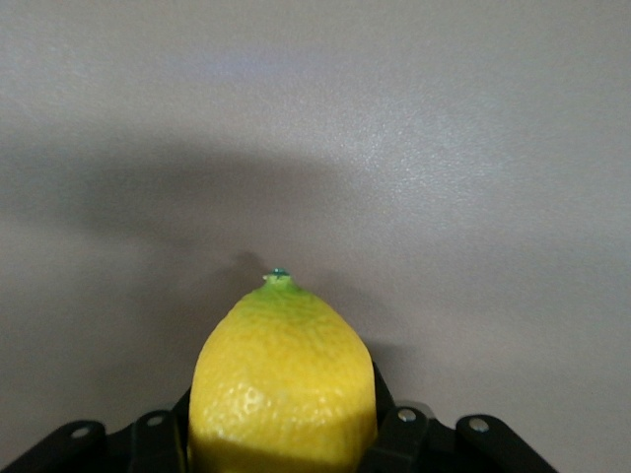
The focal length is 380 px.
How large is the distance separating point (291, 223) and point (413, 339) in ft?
0.22

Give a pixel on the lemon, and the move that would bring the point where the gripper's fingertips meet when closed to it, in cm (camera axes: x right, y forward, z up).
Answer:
(281, 369), offset (0.0, -5.6, 2.3)

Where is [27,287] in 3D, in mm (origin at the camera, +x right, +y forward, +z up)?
(-108, 140, -18)

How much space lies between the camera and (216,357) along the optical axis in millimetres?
116

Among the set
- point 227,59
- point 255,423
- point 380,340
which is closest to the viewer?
point 255,423

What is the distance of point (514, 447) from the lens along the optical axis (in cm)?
9.6

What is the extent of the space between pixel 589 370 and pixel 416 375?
0.07 m

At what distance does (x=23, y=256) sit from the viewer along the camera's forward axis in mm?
138

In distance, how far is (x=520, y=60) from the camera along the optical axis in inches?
5.24

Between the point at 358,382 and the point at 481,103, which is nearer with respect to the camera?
the point at 358,382

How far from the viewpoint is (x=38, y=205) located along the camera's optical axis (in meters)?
0.14

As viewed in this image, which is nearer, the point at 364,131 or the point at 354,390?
the point at 354,390

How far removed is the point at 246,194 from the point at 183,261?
0.03 metres

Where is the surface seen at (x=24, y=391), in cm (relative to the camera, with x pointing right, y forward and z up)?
(-11.4, 14.7, -6.0)

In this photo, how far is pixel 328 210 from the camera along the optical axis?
14.0 cm

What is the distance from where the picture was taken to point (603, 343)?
153 mm

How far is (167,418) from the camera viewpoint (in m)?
0.11

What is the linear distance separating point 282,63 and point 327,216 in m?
0.06
